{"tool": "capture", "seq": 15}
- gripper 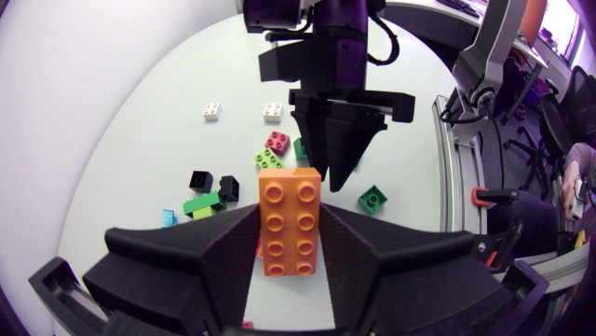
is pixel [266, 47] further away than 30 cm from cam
yes
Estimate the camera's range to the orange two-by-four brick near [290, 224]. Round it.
11 cm
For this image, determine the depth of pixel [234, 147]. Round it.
38 cm
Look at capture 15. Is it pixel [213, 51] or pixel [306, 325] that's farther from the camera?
pixel [213, 51]
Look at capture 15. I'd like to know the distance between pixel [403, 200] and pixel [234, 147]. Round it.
30 cm
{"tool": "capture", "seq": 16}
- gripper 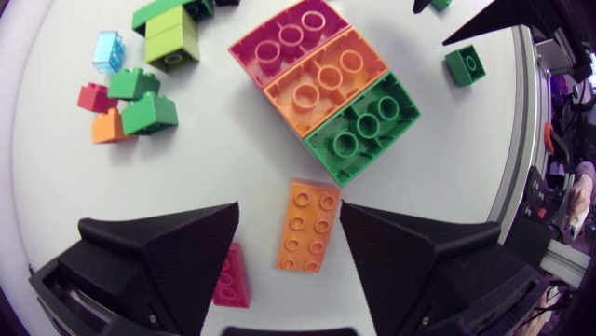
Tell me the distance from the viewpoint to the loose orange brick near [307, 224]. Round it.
13 cm
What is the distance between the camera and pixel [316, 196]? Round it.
13 cm
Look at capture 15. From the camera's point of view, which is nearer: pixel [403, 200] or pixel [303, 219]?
pixel [303, 219]
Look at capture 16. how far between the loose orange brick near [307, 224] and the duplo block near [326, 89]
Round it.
8 cm
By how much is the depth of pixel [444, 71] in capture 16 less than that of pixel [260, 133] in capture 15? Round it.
25 cm
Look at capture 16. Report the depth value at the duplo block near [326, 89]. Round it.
10 cm
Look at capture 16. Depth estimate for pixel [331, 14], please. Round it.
10 cm
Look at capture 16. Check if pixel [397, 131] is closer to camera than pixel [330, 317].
yes
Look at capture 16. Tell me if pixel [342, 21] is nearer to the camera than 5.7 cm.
no
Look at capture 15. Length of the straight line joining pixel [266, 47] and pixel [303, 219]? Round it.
56 cm
